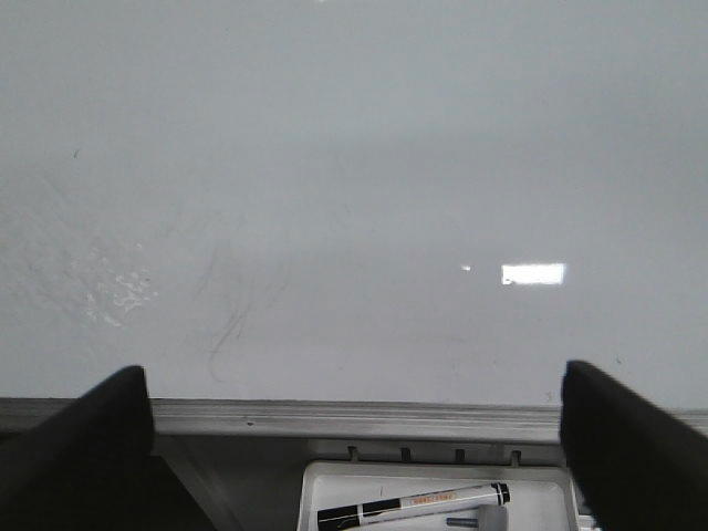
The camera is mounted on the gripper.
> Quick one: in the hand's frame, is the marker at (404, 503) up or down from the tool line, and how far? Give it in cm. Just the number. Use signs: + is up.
-24.4
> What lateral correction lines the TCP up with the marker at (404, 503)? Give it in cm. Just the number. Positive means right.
3.6
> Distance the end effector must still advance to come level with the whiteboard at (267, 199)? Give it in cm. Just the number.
18.6
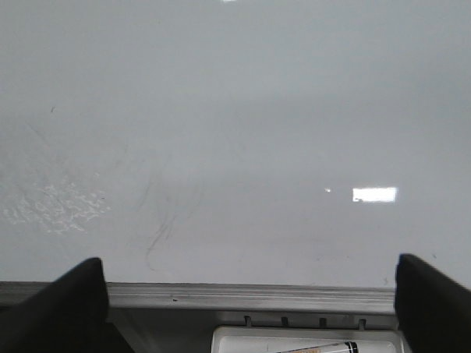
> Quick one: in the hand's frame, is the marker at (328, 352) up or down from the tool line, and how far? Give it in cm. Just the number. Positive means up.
-23.9
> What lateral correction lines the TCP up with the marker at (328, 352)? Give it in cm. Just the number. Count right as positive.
8.1
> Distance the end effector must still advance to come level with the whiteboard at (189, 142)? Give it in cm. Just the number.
18.6
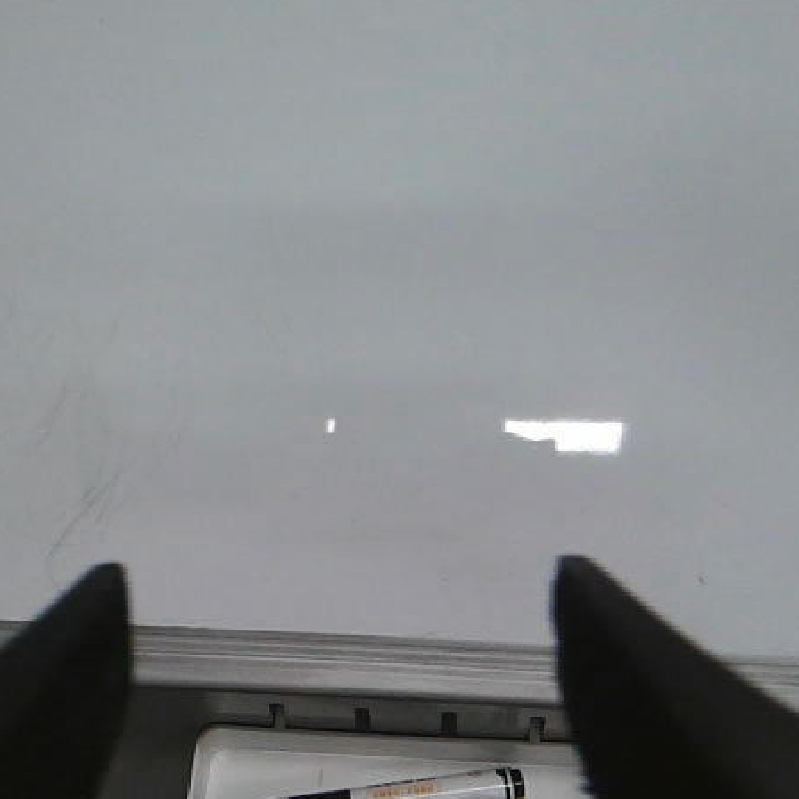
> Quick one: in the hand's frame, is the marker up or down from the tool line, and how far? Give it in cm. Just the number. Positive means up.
-24.6
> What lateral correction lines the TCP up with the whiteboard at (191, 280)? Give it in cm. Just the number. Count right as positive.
-4.9
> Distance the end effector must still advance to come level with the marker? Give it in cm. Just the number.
21.2
